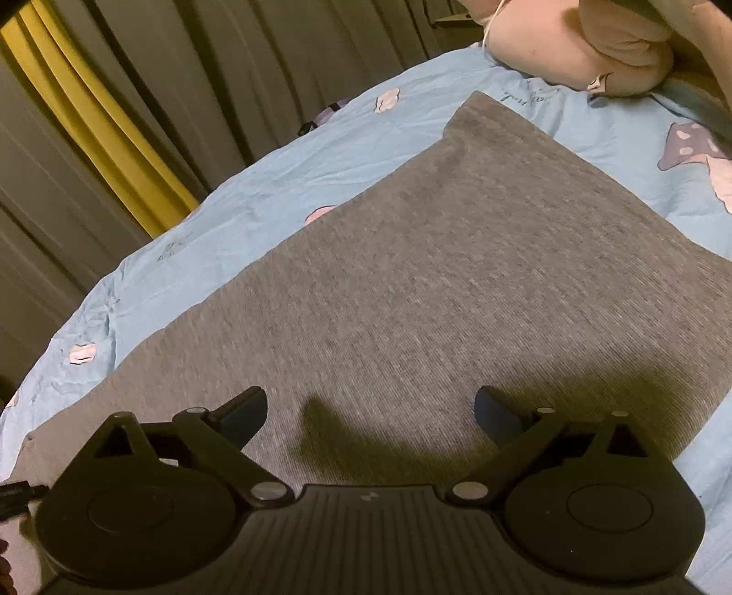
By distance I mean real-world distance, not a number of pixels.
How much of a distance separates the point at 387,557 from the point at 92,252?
1.432 meters

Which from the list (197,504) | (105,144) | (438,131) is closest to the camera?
(197,504)

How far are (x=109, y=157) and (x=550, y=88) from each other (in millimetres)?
1204

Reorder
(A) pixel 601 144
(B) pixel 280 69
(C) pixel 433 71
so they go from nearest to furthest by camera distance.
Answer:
(A) pixel 601 144 → (C) pixel 433 71 → (B) pixel 280 69

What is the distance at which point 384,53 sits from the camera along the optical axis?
0.974 m

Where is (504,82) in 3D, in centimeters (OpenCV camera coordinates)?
(16.3, -27.7, 32.4)

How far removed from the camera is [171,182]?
3.121 feet

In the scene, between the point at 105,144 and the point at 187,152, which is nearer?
the point at 105,144

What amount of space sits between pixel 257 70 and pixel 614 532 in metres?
1.277

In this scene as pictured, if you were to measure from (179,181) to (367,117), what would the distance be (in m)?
0.880

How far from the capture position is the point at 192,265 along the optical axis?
357 millimetres

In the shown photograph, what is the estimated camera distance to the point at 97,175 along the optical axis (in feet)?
2.681

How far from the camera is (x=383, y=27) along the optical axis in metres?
0.905

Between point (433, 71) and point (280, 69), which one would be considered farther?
point (280, 69)

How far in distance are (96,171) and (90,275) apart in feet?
1.429

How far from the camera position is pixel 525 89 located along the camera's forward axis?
29.6 centimetres

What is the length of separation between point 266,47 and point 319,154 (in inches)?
34.48

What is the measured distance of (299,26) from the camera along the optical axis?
83.5cm

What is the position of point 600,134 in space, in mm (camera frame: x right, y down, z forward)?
(204, -158, 224)

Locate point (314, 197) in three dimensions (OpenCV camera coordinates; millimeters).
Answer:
(-56, -113, 326)

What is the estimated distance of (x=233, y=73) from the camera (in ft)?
2.869

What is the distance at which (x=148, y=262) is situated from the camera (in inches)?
17.29
